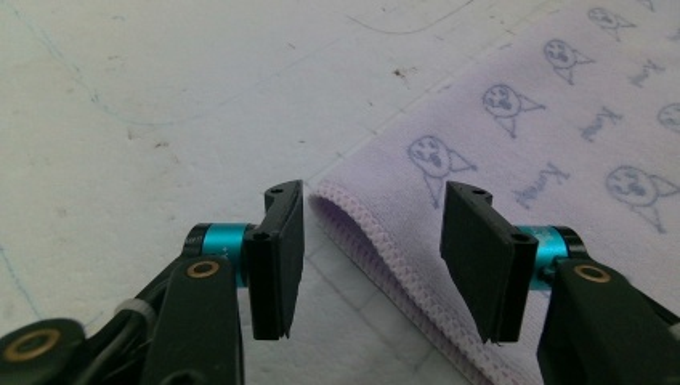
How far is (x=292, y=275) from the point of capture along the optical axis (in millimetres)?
82

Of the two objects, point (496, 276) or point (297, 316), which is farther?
point (297, 316)

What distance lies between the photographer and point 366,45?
18.5 cm

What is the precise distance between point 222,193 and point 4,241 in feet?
0.233

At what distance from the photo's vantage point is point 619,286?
0.204ft

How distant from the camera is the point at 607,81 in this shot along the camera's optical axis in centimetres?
18.0

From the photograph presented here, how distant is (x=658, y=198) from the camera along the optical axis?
5.57 inches

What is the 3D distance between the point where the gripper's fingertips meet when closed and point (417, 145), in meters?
0.036

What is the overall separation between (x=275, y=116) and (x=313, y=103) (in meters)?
0.019

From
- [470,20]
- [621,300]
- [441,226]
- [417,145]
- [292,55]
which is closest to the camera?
[621,300]

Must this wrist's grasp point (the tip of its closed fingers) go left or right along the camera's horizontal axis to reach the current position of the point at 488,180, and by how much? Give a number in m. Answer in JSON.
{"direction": "right", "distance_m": 0.045}

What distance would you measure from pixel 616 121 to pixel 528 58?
0.169 feet

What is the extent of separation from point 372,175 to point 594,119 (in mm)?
125

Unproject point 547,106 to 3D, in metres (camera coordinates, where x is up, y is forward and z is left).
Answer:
(0.041, 0.165, -0.099)

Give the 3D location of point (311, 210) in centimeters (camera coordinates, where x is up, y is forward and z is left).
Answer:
(-0.6, 11.2, 0.9)

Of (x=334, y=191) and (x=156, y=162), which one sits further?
(x=156, y=162)

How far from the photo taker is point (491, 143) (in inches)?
5.63

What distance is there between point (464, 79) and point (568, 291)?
0.423ft

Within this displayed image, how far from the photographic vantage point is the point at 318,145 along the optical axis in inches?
5.74

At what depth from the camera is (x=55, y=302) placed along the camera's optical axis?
10.5 cm

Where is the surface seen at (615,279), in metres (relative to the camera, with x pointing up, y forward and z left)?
(-0.016, 0.064, -0.051)

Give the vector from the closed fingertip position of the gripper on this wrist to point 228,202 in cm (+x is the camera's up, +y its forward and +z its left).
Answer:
(0.4, 1.5, 5.1)

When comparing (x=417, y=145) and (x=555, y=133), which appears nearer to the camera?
(x=417, y=145)

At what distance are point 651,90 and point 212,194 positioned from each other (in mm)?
222

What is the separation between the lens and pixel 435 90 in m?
0.169

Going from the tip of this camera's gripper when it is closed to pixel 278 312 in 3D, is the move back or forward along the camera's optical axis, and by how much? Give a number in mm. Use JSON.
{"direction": "back", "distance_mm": 41}

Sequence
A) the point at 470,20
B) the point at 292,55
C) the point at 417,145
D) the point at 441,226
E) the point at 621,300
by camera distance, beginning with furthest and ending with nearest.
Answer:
the point at 470,20, the point at 292,55, the point at 417,145, the point at 441,226, the point at 621,300
